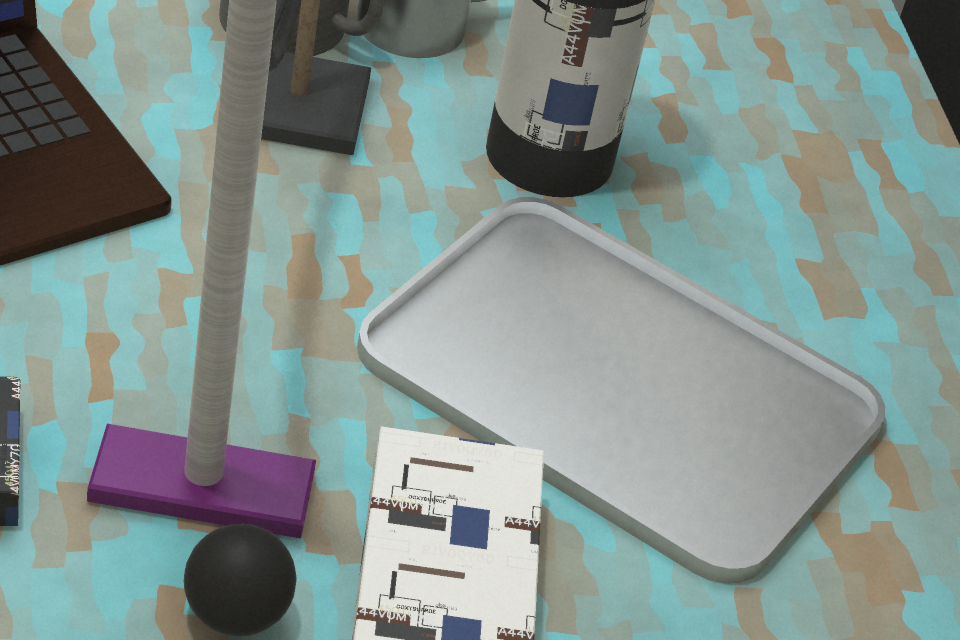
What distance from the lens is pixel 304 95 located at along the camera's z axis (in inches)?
61.60

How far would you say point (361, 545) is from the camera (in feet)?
4.282

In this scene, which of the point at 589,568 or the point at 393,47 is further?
the point at 393,47

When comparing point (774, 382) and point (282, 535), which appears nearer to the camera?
point (282, 535)

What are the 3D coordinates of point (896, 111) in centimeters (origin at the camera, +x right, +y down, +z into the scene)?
(30.0, -15.0, 167.9)

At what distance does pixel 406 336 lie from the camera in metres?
1.428

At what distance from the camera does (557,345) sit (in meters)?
1.443

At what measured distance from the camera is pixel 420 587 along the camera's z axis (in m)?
1.238

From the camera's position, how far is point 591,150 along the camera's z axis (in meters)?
1.530

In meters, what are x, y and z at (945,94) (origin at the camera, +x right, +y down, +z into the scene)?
(0.364, -0.176, 1.824)

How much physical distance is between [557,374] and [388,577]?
23.2cm

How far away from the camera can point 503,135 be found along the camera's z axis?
154.1cm

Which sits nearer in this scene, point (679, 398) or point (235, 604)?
point (235, 604)

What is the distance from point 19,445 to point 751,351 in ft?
1.525

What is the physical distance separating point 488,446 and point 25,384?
0.897 feet

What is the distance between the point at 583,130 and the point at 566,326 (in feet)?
0.460

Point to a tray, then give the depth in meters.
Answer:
(625, 385), 1.426 meters

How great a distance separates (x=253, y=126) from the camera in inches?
44.35
